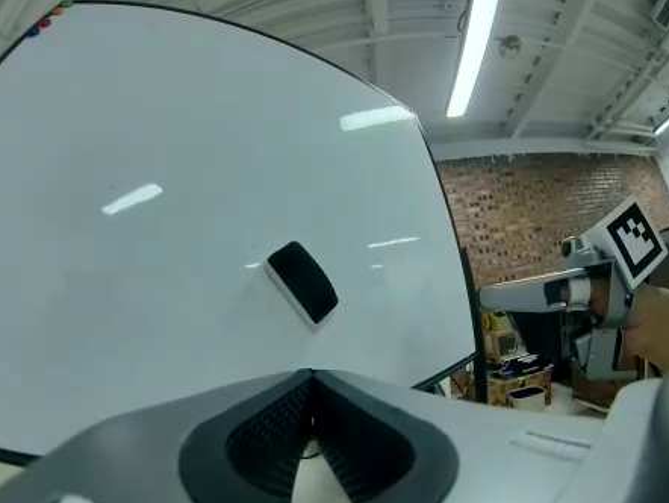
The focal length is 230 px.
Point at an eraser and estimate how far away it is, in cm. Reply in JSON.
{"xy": [303, 282], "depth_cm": 30.2}
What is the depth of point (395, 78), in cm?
199.1
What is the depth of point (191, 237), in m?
0.271
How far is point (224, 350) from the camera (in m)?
0.257
